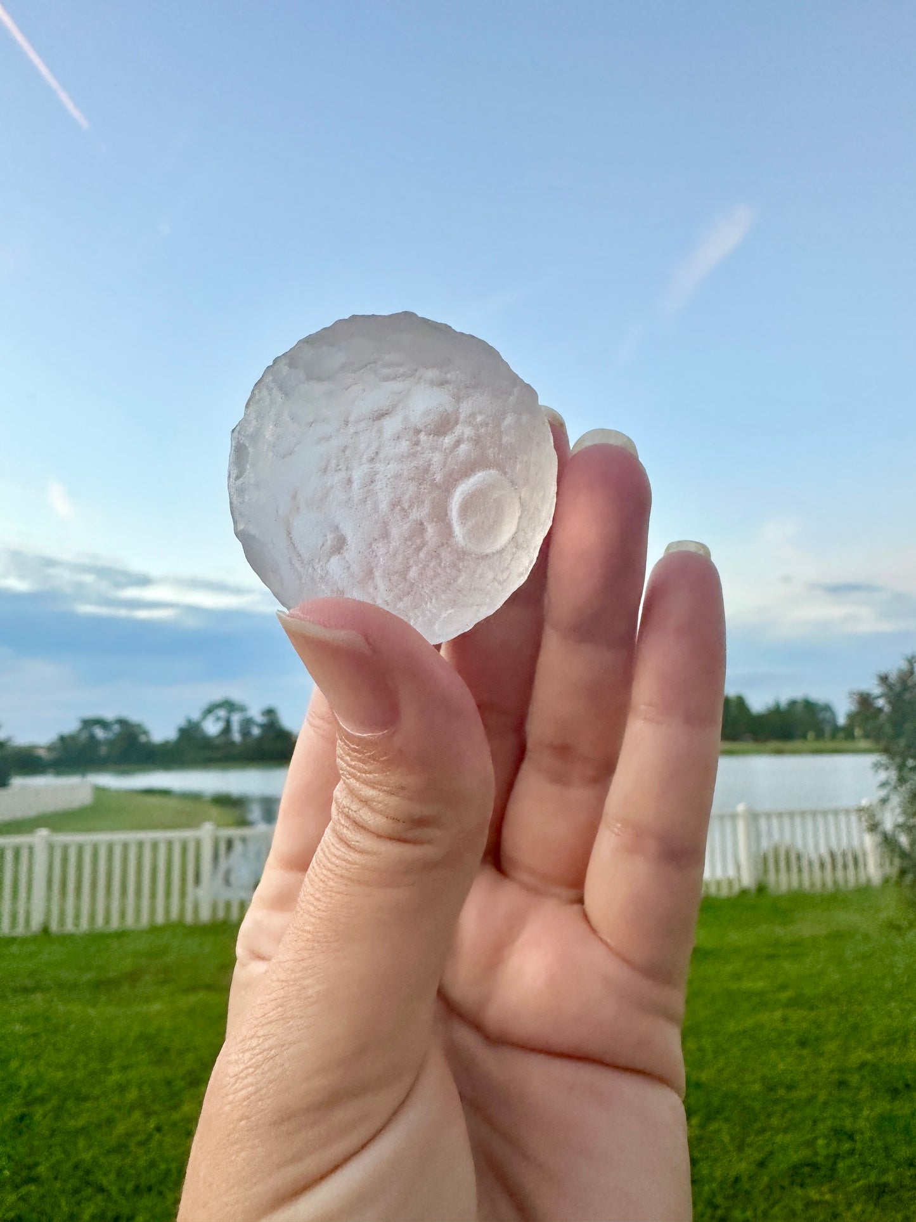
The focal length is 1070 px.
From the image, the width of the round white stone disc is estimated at 5.0 centimetres.
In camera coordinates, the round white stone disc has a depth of 16.1 centimetres.
